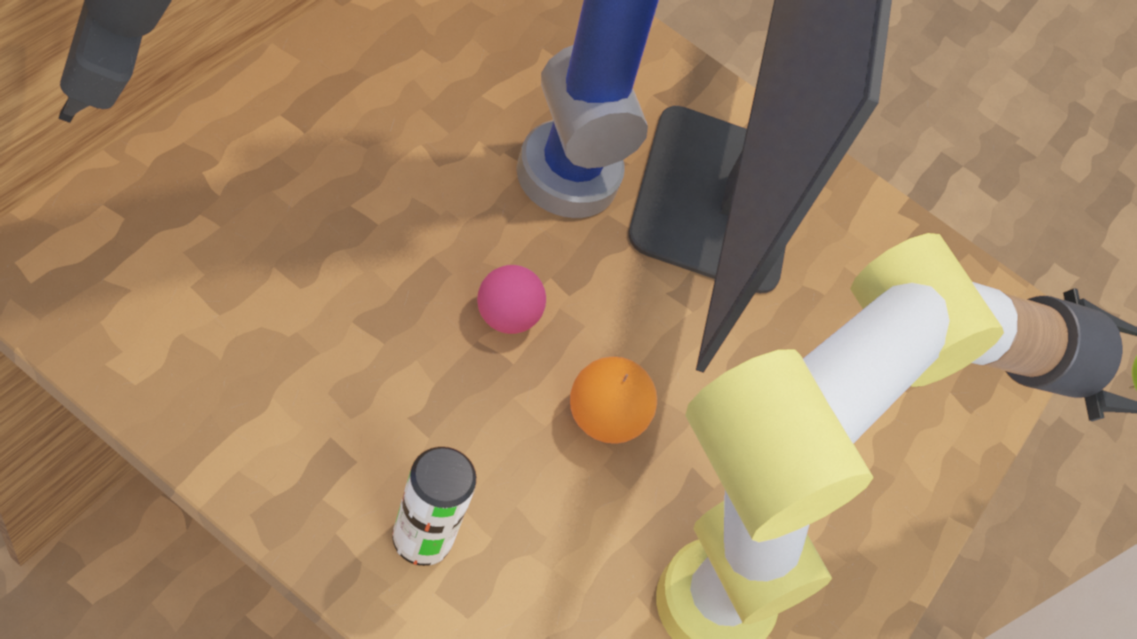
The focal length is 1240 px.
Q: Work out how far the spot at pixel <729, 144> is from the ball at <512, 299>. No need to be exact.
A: 38 cm.
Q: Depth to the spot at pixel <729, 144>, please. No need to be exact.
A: 141 cm.
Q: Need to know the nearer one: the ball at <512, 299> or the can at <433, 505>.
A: The can.
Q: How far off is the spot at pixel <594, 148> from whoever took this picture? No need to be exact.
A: 123 cm.
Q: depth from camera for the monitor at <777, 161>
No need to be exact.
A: 106 cm.
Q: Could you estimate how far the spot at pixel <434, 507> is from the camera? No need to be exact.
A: 97 cm.
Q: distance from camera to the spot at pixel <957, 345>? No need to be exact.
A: 90 cm.
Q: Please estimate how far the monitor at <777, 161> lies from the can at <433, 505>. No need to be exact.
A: 41 cm.
